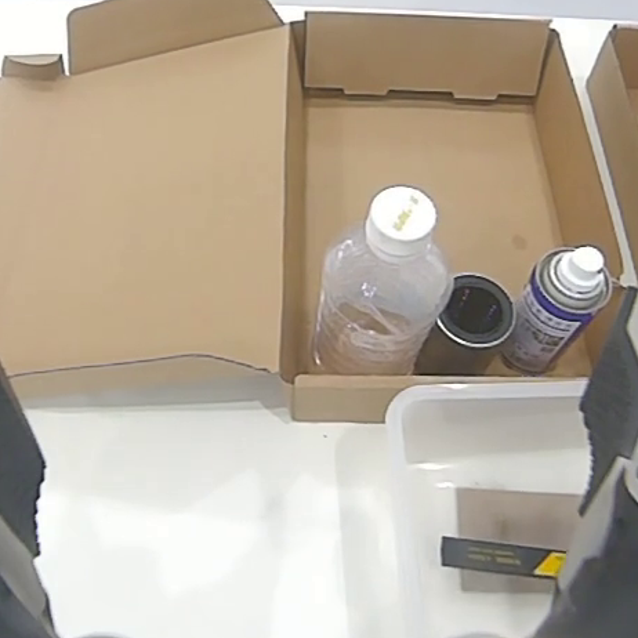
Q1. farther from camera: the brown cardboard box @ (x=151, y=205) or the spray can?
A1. the brown cardboard box

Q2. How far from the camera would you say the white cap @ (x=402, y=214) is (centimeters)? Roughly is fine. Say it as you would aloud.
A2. thirty centimetres

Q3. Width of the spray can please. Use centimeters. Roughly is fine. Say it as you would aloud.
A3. four centimetres

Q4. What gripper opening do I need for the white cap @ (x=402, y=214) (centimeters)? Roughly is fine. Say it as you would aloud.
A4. three centimetres

